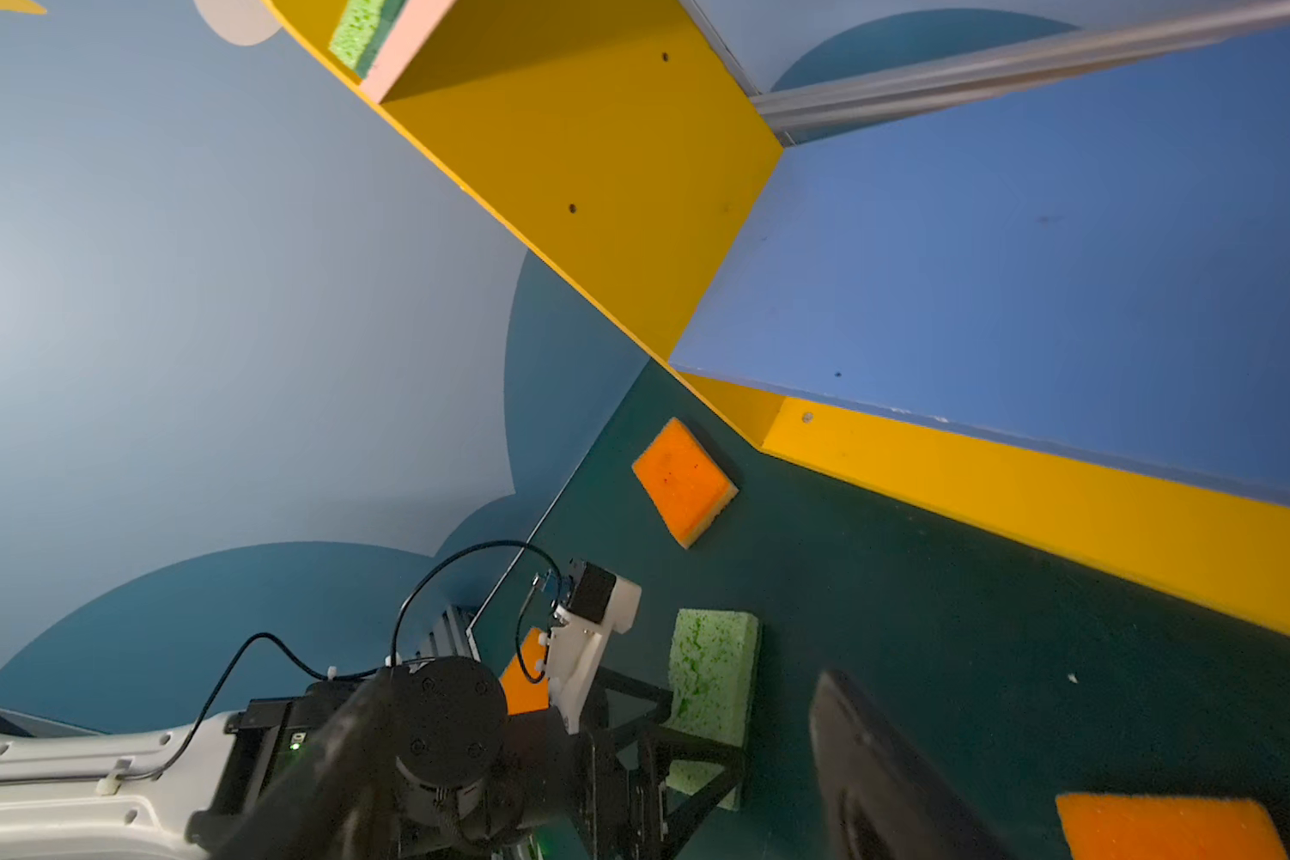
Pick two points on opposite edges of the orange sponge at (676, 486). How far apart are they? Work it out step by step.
Actual size ~ 6.7 cm
Edges: (655, 504), (710, 458)
Apparent size = sqrt((710 - 655)**2 + (504 - 458)**2) = 72 px
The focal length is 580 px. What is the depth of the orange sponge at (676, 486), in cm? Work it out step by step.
Distance from the camera = focal length * actual size / apparent size = 580 * 6.7 / 72 = 54.0 cm
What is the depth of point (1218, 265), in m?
0.219
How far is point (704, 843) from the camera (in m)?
0.388
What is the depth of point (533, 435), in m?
0.774
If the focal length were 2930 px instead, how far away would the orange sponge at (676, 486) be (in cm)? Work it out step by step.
Distance from the camera = focal length * actual size / apparent size = 2930 * 6.7 / 72 = 272.7 cm
